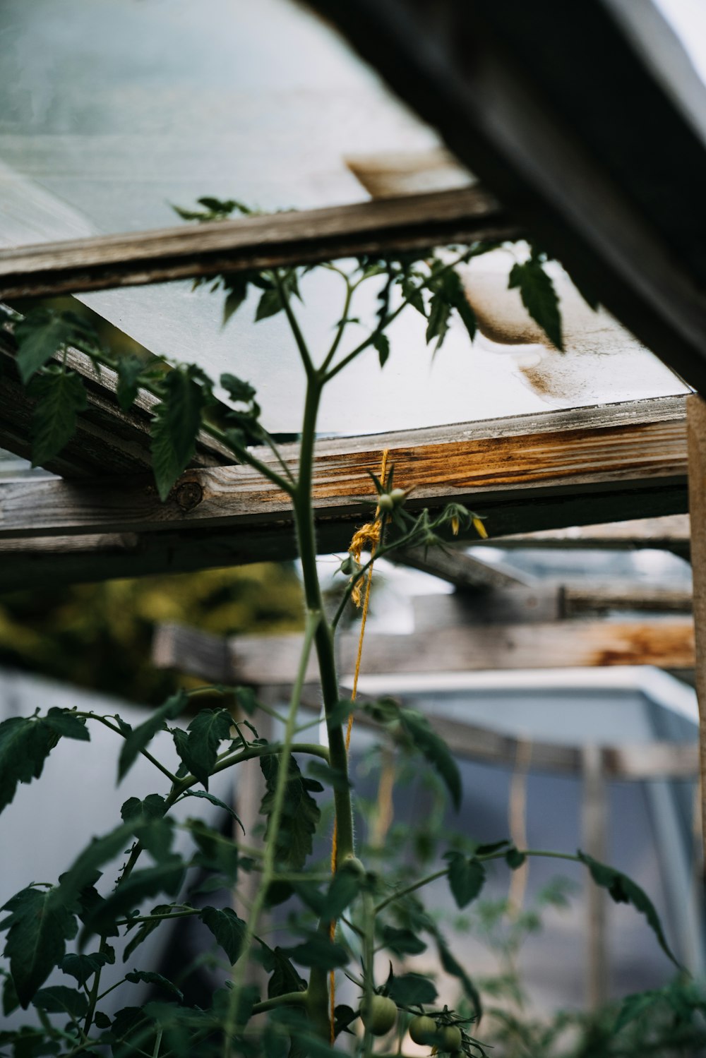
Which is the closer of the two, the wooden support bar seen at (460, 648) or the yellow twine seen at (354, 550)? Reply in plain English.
It looks like the yellow twine is nearer.

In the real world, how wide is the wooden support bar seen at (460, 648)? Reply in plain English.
0.06 metres

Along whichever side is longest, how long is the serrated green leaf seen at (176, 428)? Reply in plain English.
Around 0.10 metres, longest side.

